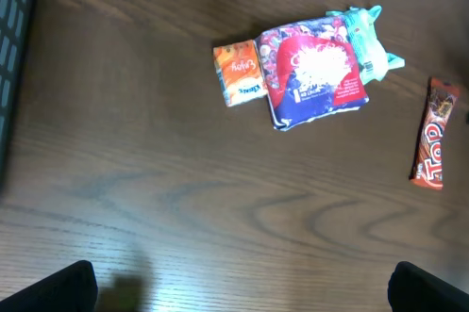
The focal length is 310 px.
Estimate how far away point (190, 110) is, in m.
0.405
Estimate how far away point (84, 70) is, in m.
0.371
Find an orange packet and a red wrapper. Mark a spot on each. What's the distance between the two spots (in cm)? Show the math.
Orange packet: pixel (236, 57), depth ≈ 38.5 cm
Red wrapper: pixel (427, 172), depth ≈ 49.0 cm
Gap in the image plane ≈ 33.8 cm
Depth gap = 49.0 - 38.5 = 10.5 cm
Straight-line distance = √(gap in the image plane² + depth gap²) = √(33.8² + 10.5²) = 35.4 cm
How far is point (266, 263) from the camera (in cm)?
43.6
